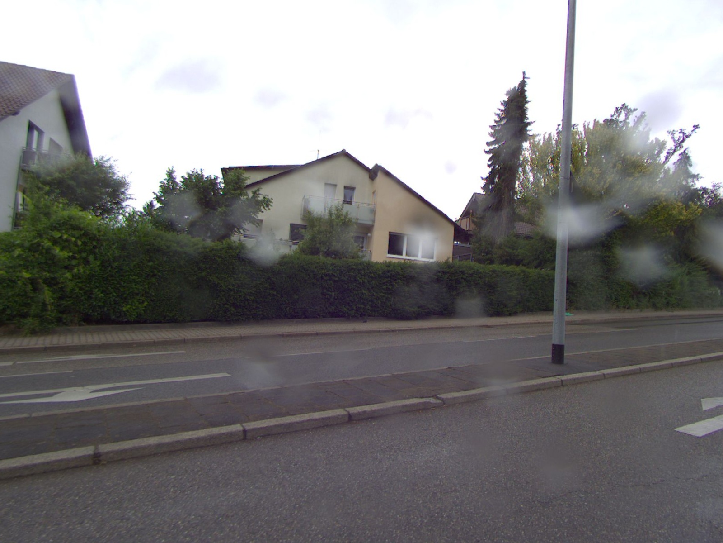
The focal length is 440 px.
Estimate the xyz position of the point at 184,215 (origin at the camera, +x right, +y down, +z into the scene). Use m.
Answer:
(-8.80, -2.67, 21.96)

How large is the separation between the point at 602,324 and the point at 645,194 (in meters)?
11.2

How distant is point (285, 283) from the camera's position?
14740 millimetres

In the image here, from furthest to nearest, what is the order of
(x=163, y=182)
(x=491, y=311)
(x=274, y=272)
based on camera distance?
1. (x=163, y=182)
2. (x=491, y=311)
3. (x=274, y=272)

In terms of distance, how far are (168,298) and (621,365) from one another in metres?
11.3

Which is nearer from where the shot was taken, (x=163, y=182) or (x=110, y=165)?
(x=110, y=165)

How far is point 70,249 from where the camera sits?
38.6 ft

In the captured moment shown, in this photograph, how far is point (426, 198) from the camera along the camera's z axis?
93.1 ft

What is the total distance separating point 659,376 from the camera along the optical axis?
24.2ft

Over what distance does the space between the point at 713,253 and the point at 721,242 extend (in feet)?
7.89

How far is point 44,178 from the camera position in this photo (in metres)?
14.0

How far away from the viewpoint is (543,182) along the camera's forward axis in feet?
85.8

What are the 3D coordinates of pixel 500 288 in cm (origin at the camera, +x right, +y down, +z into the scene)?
(640, 73, 2060)

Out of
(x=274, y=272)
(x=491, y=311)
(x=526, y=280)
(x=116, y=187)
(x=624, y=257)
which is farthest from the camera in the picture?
(x=624, y=257)

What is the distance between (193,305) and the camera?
43.7 feet

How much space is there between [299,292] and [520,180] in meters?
18.8

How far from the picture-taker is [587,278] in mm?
24179

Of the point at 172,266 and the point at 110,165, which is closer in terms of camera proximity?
the point at 172,266

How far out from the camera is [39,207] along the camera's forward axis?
11869 mm

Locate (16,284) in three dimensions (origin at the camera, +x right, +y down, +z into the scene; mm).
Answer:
(-8533, 304, 10824)

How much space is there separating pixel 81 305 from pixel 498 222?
2580cm

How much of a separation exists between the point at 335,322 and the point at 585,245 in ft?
53.3

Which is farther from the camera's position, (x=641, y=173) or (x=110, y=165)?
(x=641, y=173)
